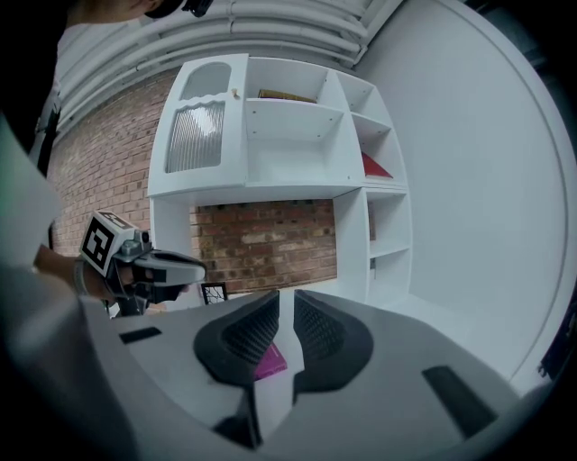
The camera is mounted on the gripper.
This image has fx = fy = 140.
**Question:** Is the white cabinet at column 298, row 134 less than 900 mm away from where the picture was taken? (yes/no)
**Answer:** yes

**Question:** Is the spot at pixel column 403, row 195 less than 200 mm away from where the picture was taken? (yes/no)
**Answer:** no

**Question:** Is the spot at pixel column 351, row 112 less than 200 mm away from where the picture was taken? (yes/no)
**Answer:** no

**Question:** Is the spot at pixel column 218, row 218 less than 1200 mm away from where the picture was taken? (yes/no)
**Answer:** yes

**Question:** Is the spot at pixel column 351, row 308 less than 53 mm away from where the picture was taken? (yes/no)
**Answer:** no

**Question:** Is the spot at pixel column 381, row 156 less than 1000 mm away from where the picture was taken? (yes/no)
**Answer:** yes

